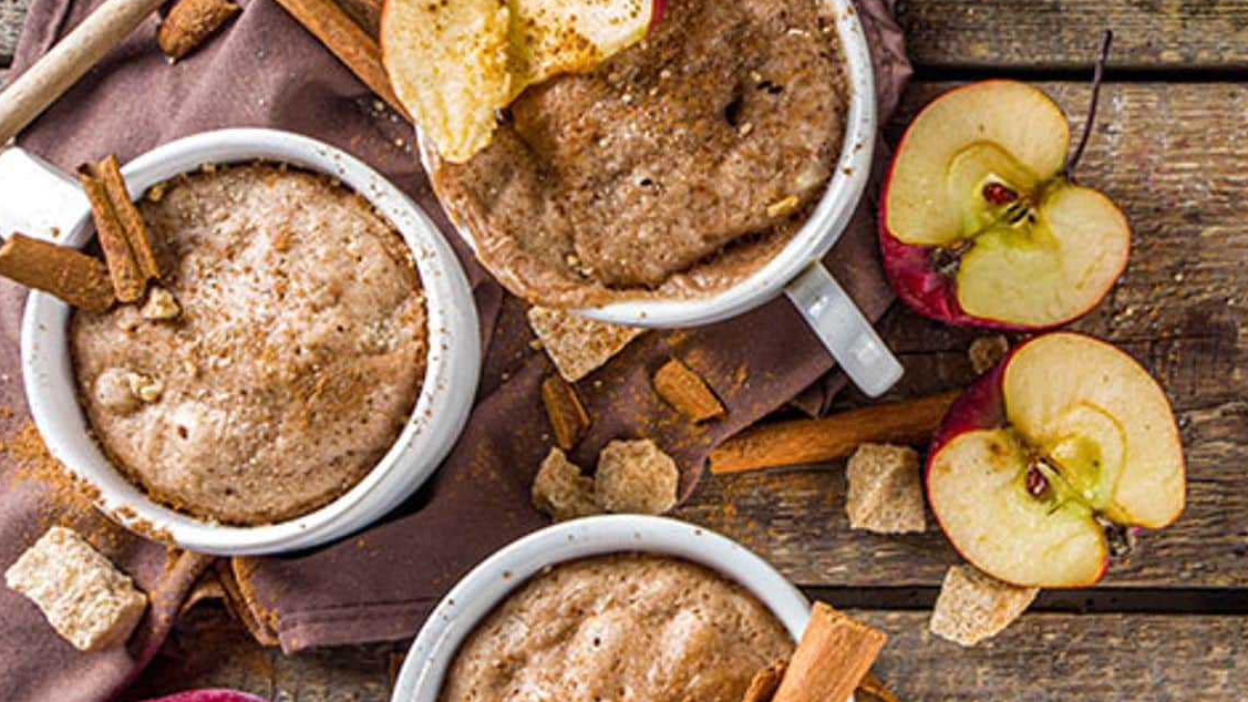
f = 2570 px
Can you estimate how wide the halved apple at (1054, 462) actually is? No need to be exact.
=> 2 inches.
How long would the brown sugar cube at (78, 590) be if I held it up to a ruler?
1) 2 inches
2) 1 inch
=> 2)
